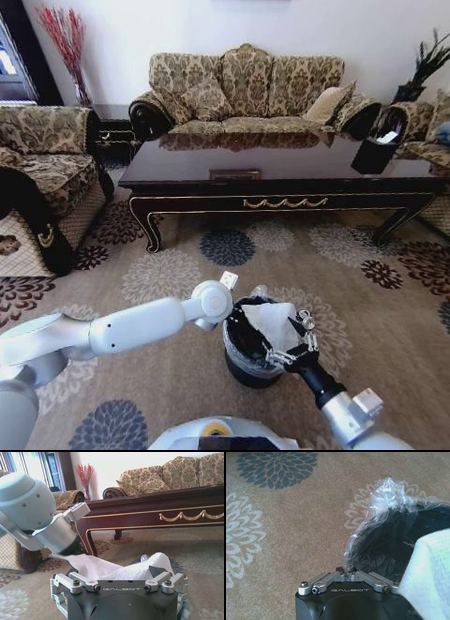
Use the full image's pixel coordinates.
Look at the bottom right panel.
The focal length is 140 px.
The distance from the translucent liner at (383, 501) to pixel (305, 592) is 5.9 inches.
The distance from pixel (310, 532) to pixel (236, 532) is 10.6 inches.
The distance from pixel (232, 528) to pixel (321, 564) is 14.3 inches.
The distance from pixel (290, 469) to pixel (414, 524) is 24.5 inches.
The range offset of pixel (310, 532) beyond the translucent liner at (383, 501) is 13.2 inches.
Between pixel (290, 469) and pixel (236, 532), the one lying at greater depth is pixel (290, 469).
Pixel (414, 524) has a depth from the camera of 8.1 inches.
